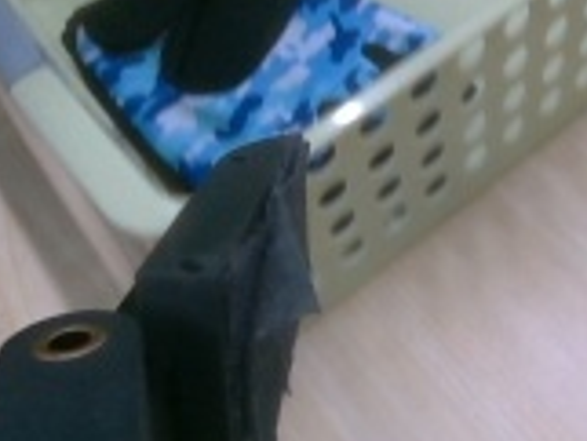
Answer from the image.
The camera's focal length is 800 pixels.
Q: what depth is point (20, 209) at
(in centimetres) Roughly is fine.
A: 28 centimetres.
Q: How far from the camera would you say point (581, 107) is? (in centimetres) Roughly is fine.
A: 24 centimetres.
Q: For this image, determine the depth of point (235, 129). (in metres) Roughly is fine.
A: 0.25 metres.
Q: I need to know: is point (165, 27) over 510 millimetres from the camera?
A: No.
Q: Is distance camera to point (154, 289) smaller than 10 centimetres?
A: Yes.
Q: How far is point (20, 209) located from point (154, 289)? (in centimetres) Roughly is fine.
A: 23 centimetres.
